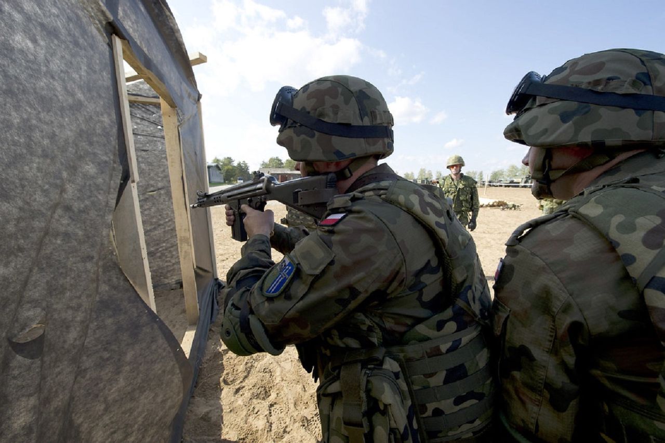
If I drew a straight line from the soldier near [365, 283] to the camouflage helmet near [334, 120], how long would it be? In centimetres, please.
42 centimeters
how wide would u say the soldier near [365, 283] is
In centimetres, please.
56 centimeters wide.
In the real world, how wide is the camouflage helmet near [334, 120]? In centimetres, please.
Close to 21 centimeters.
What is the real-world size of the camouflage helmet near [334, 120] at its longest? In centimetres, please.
Looks like 31 centimeters.
